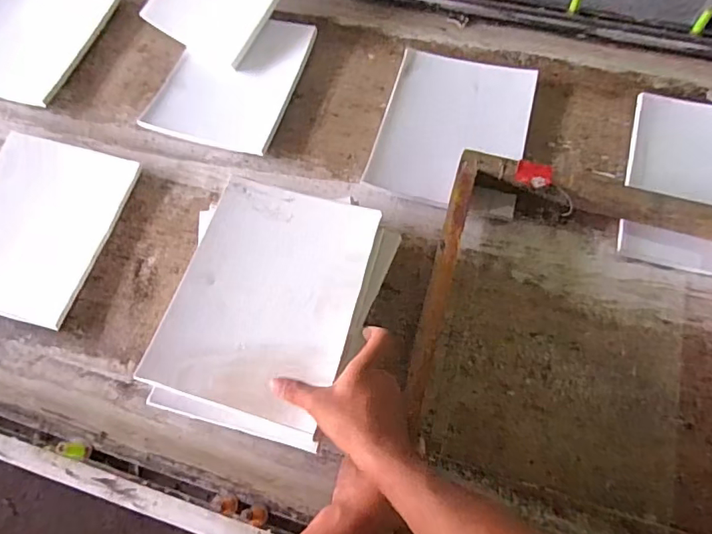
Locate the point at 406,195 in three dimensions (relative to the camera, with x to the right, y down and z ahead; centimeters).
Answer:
(7.3, -10.4, 74.4)

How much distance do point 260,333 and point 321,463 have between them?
0.18 metres

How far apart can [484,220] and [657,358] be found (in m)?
0.28

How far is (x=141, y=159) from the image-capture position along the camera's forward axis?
0.77 metres

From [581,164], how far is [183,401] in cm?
63.2

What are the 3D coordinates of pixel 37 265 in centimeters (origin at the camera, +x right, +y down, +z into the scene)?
(-44.3, -0.2, 68.8)

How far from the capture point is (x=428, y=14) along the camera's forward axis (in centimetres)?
87.1

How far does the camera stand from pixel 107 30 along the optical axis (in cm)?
84.8

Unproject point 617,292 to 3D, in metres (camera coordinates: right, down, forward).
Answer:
(0.344, 0.034, 0.683)

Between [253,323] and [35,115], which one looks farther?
[35,115]

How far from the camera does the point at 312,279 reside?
0.59m

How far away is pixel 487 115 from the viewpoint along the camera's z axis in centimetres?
78.5

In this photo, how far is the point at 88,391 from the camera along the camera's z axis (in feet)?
2.10

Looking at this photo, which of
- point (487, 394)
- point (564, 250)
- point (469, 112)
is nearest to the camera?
point (487, 394)

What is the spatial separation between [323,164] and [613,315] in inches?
17.80

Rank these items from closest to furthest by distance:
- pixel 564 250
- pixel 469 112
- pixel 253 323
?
pixel 253 323 → pixel 564 250 → pixel 469 112

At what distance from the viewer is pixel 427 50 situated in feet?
2.77

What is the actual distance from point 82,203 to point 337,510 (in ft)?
1.81

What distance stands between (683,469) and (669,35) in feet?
2.10

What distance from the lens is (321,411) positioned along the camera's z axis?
471 millimetres

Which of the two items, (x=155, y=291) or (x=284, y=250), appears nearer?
(x=284, y=250)

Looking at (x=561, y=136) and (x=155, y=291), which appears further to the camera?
(x=561, y=136)

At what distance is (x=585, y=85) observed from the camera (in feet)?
2.67
